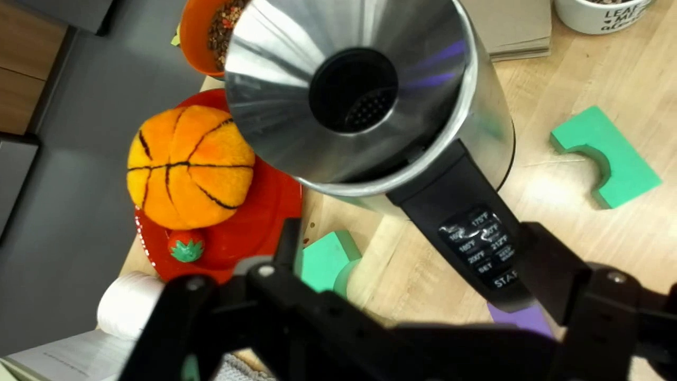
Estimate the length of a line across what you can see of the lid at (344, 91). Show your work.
Real size ≈ 9.7 cm
Endpoints: (226, 91), (456, 91)
Apparent size = 456 − 226 = 230 px
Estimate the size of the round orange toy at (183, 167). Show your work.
Real size ≈ 13.0 cm
Endpoints: (127, 167), (252, 167)
Apparent size = 252 − 127 = 125 px
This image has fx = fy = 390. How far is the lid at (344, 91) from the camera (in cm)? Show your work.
Distance = focal length × real size ÷ apparent size = 390 × 9.7 ÷ 230 = 16.4 cm
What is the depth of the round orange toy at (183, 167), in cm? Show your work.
Distance = focal length × real size ÷ apparent size = 390 × 13.0 ÷ 125 = 40.6 cm
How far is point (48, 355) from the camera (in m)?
0.42
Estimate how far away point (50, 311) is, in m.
2.08
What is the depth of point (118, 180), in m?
1.95
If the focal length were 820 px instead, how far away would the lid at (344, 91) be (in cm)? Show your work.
Distance = focal length × real size ÷ apparent size = 820 × 9.7 ÷ 230 = 34.6 cm
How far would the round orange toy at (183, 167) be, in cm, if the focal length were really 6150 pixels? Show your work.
Distance = focal length × real size ÷ apparent size = 6150 × 13.0 ÷ 125 = 639.6 cm
